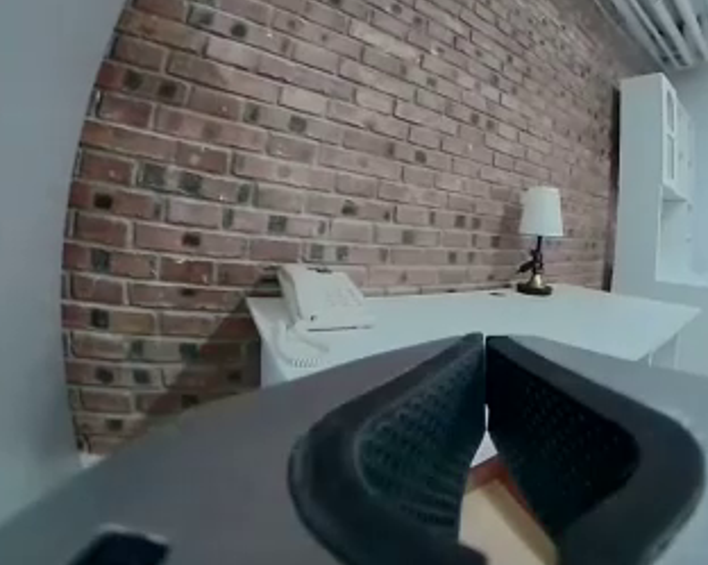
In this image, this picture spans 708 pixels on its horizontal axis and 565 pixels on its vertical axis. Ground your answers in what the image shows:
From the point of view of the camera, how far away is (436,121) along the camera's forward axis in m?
0.92

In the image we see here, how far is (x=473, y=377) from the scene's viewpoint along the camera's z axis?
0.323ft

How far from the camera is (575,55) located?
113.9cm

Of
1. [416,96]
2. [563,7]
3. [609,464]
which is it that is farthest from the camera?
[563,7]

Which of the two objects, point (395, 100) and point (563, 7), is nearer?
point (395, 100)

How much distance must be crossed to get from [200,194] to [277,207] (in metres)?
0.17

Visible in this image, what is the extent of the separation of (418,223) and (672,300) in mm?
1355

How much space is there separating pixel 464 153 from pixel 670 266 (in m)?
1.73

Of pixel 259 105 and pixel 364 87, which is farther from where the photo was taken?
pixel 364 87

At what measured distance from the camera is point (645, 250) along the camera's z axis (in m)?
1.31

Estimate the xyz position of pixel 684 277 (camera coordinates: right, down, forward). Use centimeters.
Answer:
(169.7, 10.4, 130.7)

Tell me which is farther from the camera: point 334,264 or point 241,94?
point 334,264

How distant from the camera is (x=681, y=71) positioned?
1571 millimetres

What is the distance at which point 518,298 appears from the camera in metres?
1.03

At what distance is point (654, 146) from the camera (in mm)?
1177

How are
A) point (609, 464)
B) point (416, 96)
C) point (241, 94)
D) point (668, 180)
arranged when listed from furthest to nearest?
point (668, 180), point (416, 96), point (241, 94), point (609, 464)

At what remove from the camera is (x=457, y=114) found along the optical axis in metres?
0.94

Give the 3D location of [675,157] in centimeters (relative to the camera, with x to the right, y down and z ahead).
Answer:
(175.4, -60.0, 126.2)

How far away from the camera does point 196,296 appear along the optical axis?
30.63 inches

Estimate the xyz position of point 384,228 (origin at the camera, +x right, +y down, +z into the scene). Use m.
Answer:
(0.078, -0.144, 0.932)

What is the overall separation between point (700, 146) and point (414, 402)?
10.349 feet

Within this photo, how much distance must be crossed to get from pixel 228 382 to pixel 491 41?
1290 mm

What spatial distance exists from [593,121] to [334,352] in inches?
65.23
